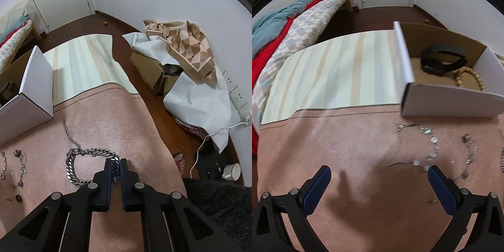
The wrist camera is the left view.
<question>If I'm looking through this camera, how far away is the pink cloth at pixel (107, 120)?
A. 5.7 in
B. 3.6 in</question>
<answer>A</answer>
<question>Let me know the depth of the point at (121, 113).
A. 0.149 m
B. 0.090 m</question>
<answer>A</answer>
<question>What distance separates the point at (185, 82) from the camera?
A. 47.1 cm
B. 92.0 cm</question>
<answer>A</answer>
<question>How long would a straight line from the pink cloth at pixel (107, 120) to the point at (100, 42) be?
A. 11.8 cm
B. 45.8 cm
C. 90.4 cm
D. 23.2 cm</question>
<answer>D</answer>
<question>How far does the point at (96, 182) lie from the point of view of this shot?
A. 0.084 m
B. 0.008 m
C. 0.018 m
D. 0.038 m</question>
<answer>A</answer>
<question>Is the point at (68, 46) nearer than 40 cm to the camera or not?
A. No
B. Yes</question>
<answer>B</answer>
